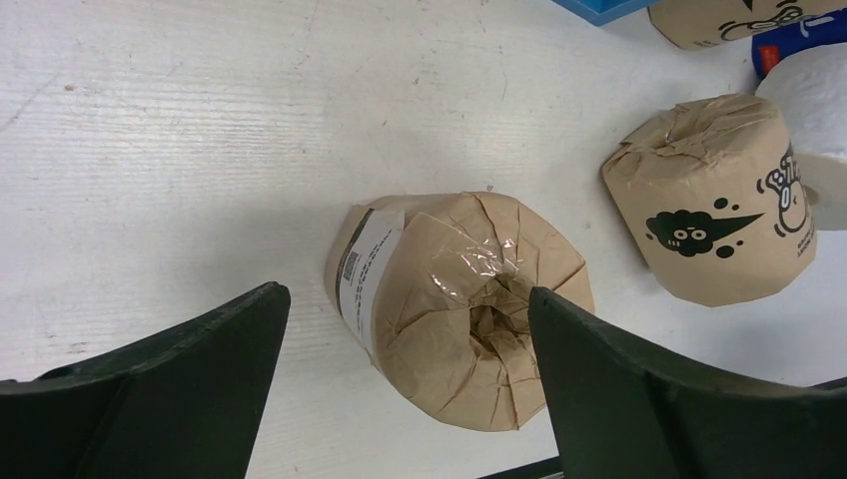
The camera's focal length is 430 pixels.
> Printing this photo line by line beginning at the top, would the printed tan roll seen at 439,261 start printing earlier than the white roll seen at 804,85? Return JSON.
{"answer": "no"}
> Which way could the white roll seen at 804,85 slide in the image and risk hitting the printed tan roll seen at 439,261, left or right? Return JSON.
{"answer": "left"}
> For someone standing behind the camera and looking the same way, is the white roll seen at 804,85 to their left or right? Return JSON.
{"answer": "right"}
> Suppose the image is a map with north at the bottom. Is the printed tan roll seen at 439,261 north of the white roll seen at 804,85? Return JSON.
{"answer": "yes"}
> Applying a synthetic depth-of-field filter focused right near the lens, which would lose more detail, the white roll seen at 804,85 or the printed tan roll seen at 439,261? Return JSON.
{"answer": "the white roll"}
